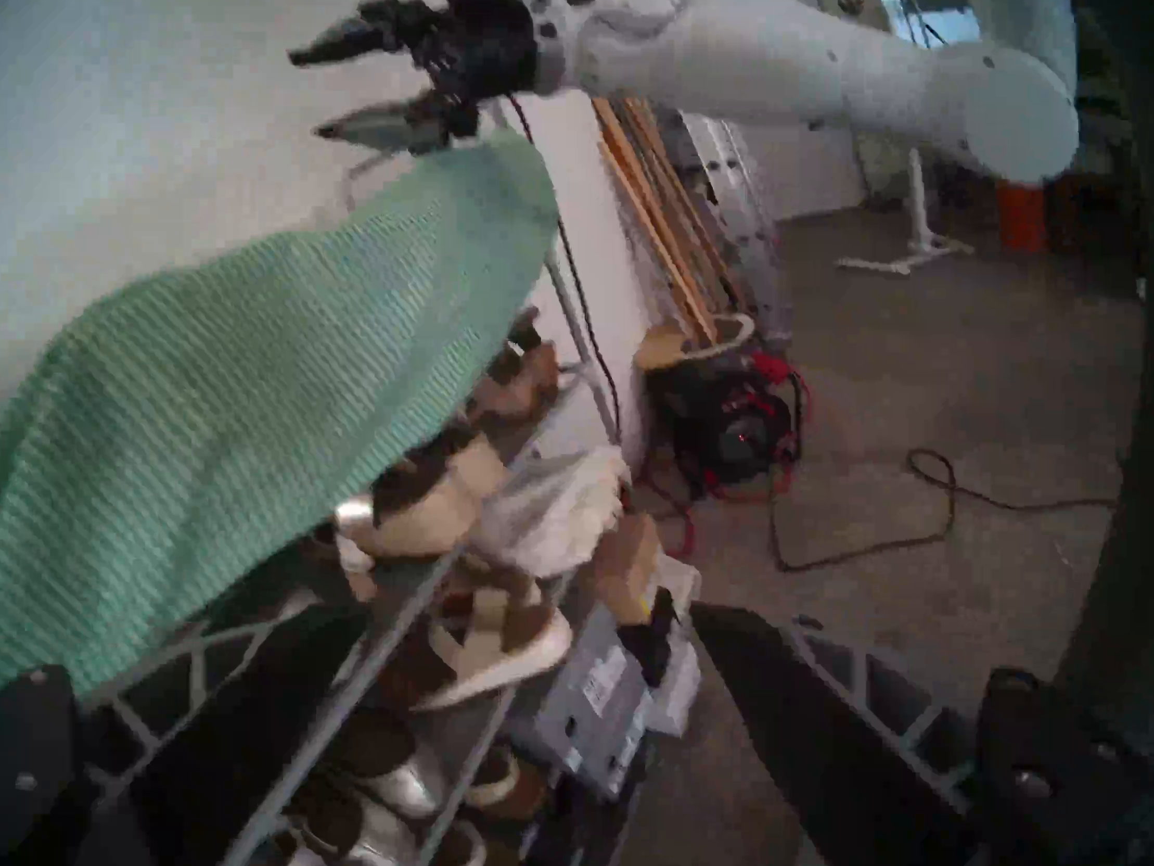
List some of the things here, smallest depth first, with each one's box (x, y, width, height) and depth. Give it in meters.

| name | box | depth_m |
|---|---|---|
| silver shoe | [354, 743, 95, 76] | 0.424 |
| beige wedge sandal | [335, 429, 173, 129] | 0.428 |
| white strap sandal | [412, 588, 161, 123] | 0.495 |
| white strap sandal | [464, 747, 85, 74] | 0.525 |
| gray shoe box | [504, 603, 142, 194] | 0.595 |
| white cloth | [471, 446, 159, 132] | 0.625 |
| brown cardboard box | [591, 514, 69, 111] | 0.705 |
| black round machine | [646, 345, 156, 155] | 1.351 |

